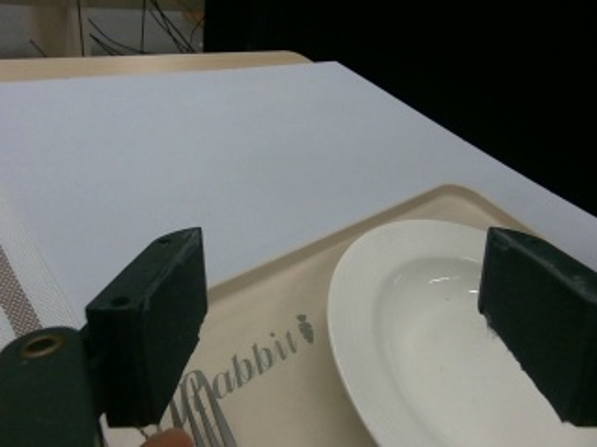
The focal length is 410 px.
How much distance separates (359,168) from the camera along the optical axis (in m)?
0.413

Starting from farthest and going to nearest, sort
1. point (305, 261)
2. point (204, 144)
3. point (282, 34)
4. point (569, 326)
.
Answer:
point (282, 34), point (204, 144), point (305, 261), point (569, 326)

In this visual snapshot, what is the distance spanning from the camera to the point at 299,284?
10.65 inches

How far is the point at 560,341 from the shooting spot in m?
0.073

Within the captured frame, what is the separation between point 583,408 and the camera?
0.069 metres

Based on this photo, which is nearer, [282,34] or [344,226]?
[344,226]

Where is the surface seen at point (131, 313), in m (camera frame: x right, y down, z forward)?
(-0.027, 0.014, 0.065)

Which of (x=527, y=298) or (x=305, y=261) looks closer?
(x=527, y=298)

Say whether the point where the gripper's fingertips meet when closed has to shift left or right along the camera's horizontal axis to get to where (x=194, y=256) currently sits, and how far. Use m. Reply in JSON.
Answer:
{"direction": "left", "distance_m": 0.036}

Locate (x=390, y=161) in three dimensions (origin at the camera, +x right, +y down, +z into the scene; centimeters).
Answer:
(10.2, -6.9, 44.3)

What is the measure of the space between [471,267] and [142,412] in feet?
0.872

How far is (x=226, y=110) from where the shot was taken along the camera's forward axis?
17.21 inches

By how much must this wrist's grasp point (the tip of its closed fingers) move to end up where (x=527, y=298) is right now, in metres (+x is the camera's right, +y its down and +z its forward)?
(0.034, 0.008, -0.030)

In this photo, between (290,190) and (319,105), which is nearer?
(290,190)

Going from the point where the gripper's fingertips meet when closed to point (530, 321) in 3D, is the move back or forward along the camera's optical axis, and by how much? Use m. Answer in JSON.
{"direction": "back", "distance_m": 0.032}

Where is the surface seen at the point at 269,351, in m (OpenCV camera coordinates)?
(-0.016, 0.072, 0.228)

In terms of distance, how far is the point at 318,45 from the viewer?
123.6 centimetres

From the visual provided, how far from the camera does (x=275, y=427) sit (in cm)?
19.7

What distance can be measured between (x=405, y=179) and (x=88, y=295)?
1.018ft

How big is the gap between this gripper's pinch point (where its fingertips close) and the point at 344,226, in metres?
0.224

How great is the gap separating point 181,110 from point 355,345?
0.310m

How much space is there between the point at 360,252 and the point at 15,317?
193 mm

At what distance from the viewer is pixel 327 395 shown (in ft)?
0.710

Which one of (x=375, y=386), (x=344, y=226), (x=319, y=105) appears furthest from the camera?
(x=319, y=105)

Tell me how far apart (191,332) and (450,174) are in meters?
0.422

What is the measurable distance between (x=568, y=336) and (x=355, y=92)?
1.805 ft

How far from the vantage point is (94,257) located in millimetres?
252
